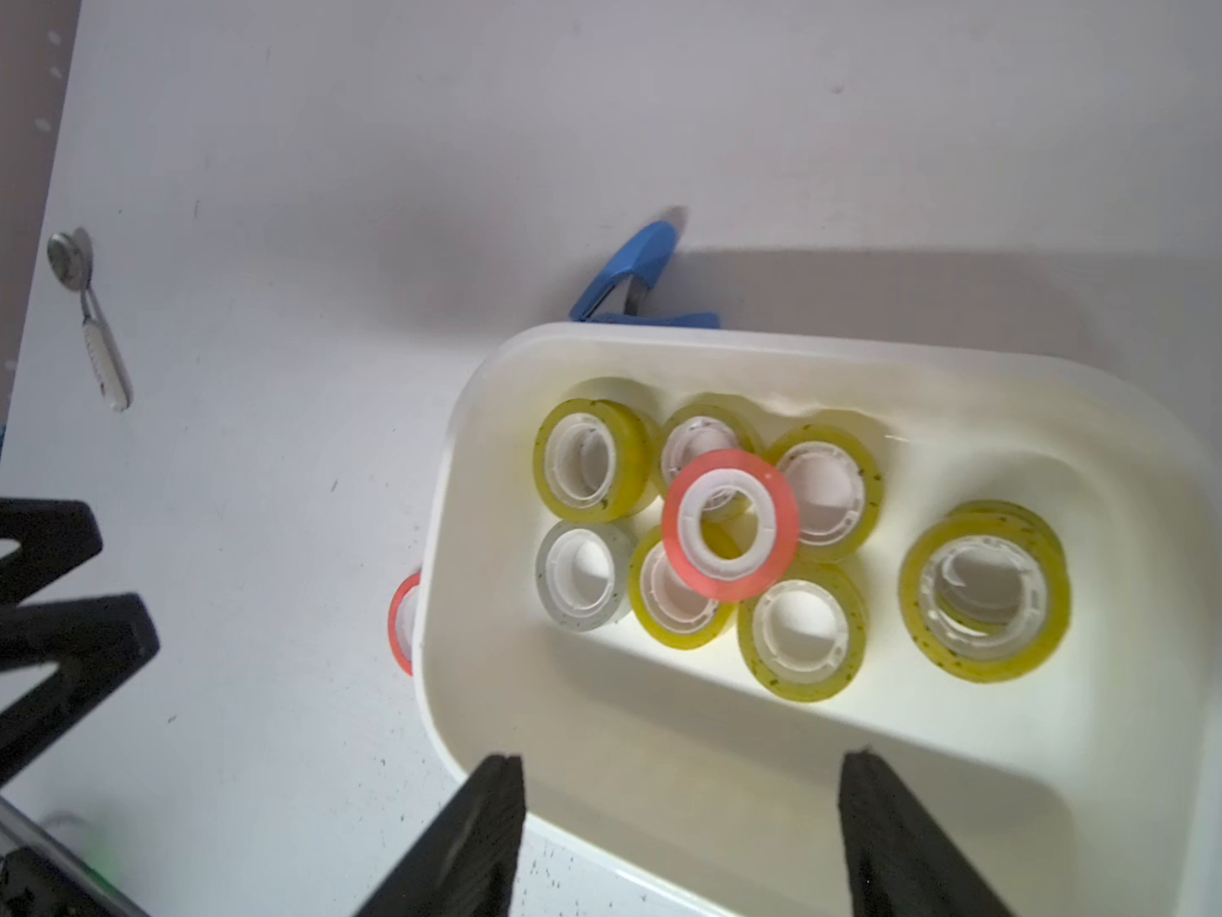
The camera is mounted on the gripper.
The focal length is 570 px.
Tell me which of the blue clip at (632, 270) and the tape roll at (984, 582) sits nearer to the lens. tape roll
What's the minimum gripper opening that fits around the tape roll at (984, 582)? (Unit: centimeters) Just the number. 5.2
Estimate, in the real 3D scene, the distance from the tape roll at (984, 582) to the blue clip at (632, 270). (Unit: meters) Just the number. 0.181
